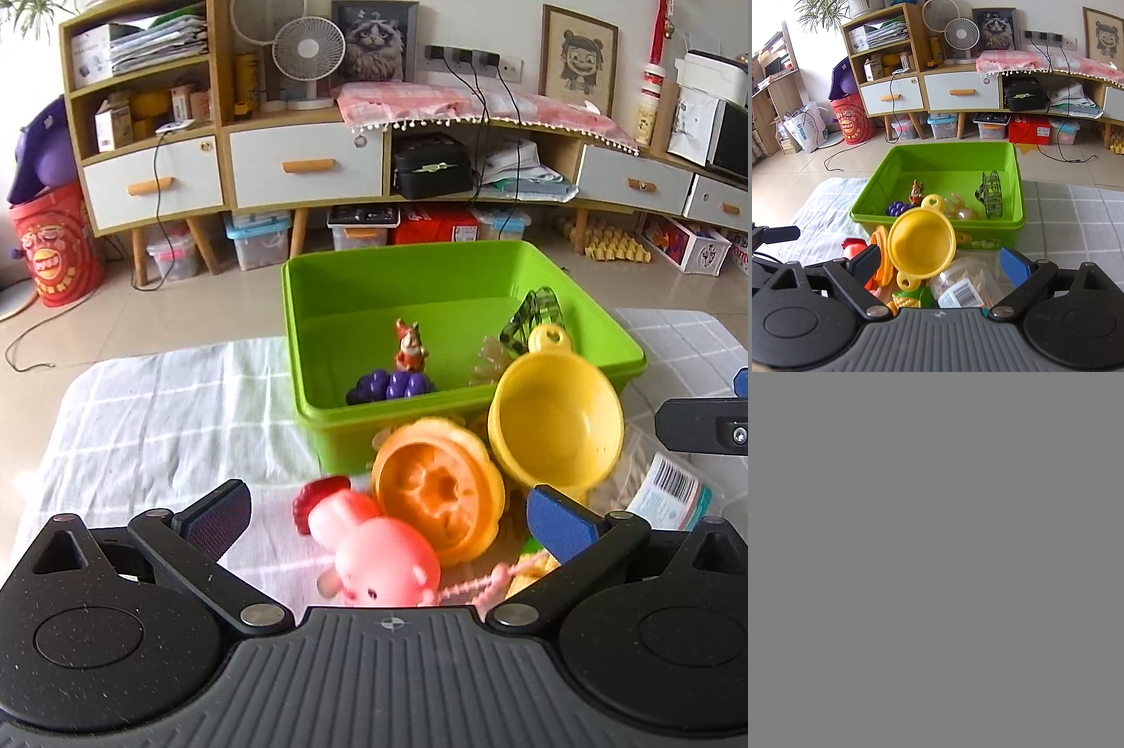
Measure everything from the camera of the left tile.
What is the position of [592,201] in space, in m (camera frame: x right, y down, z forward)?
(0.625, -0.505, 1.062)

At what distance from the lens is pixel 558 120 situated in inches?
36.44

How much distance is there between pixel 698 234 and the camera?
3.788ft

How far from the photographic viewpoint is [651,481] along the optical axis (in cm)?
19.3

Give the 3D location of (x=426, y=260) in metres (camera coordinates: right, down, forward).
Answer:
(0.050, -0.110, 0.405)

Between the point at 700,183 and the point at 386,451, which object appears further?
the point at 700,183

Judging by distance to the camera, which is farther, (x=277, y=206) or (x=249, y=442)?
(x=277, y=206)

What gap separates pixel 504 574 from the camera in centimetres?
17.7

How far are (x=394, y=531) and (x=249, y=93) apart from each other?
3.835 ft

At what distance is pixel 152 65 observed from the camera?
0.674m

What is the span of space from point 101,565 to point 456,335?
36.4 centimetres

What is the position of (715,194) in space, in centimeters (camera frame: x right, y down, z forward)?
(116.5, -63.8, 104.1)

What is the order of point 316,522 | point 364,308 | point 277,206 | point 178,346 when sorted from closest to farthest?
1. point 316,522
2. point 364,308
3. point 178,346
4. point 277,206

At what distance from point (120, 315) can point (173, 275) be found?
7.40 inches

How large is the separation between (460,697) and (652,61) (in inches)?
68.28

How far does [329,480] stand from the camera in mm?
234

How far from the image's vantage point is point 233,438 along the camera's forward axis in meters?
0.299

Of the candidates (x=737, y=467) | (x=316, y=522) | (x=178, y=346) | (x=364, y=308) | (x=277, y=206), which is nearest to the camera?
(x=316, y=522)

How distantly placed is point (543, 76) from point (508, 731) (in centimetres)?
148.7

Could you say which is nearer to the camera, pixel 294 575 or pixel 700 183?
pixel 294 575

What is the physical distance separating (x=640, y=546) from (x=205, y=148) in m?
1.056

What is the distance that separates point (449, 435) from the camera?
0.219m

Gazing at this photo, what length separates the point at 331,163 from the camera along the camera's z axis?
0.930 meters
